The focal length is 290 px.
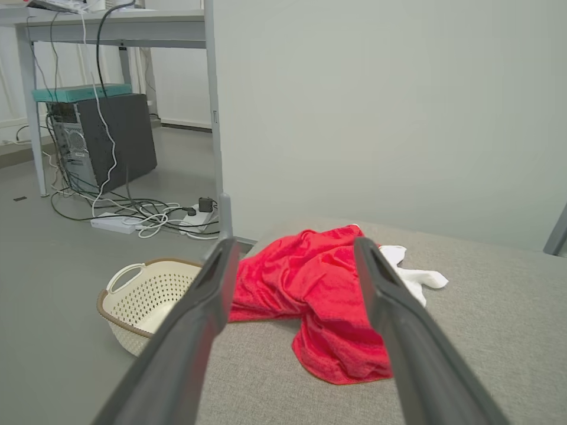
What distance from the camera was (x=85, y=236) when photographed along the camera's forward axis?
1232 millimetres

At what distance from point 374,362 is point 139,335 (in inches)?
20.06

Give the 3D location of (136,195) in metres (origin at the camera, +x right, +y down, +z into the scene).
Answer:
(-0.791, -0.092, 1.613)

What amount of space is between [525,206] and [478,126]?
0.248m

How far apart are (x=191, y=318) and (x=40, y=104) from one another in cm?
188.7

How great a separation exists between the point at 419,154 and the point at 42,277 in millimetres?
1258

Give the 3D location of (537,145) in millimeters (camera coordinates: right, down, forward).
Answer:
(598, -160, 635)

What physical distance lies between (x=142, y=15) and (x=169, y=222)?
776 mm

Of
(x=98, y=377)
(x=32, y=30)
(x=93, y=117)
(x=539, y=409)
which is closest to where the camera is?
(x=539, y=409)

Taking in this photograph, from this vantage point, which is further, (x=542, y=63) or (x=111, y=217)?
(x=111, y=217)

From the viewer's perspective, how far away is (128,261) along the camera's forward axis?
1.091 m

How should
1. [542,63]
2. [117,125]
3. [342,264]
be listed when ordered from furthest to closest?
[117,125], [542,63], [342,264]

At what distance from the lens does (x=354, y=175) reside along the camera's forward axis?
823mm

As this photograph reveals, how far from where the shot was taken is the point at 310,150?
840mm

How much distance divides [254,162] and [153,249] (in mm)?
570

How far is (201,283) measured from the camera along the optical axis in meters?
0.085

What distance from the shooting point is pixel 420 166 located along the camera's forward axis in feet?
2.457

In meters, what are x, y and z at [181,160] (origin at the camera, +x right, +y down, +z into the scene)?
(-0.790, -0.401, 2.310)

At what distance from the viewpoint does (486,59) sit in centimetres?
61.5

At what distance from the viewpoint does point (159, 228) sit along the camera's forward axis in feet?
4.275

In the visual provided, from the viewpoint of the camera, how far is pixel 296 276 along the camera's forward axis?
32.5 centimetres

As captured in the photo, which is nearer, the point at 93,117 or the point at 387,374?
the point at 387,374
